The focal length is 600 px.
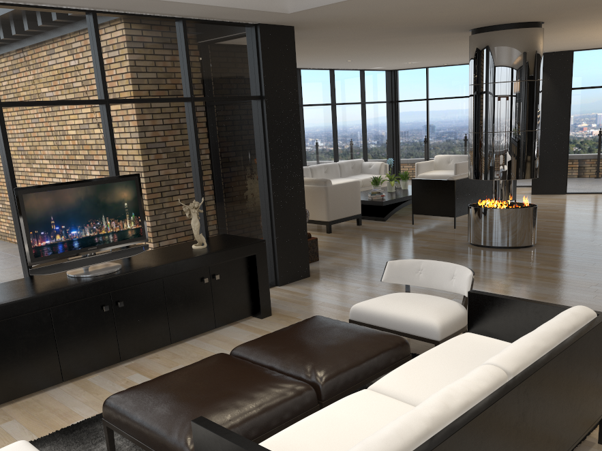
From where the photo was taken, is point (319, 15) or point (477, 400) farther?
point (319, 15)

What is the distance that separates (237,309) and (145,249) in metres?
1.02

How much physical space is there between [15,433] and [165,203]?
8.35 feet

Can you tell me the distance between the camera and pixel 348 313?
5601mm

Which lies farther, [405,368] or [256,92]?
[256,92]

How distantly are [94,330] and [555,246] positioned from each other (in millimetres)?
5846

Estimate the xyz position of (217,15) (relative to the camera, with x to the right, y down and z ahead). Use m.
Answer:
(-0.75, -1.88, 5.63)

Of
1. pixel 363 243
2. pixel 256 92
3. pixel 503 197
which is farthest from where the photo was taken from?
pixel 363 243

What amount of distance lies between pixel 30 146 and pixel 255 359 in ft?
8.65

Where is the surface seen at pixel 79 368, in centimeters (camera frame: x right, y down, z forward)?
(-166, 107, 448)

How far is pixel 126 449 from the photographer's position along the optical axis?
3406 mm

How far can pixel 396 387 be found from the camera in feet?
9.44

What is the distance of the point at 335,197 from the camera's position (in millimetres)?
9591

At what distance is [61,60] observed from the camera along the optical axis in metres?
4.97

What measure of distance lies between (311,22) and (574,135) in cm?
764

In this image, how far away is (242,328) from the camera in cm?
539

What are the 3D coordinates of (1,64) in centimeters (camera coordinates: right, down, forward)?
(-222, -119, 466)

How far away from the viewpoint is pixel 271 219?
6.58 meters

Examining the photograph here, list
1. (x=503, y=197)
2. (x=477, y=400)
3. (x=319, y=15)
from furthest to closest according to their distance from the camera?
(x=503, y=197)
(x=319, y=15)
(x=477, y=400)

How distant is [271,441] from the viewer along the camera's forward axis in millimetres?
2440

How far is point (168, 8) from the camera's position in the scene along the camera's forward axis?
517cm

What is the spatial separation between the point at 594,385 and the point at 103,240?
3.62m

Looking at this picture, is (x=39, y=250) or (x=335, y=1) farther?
(x=335, y=1)
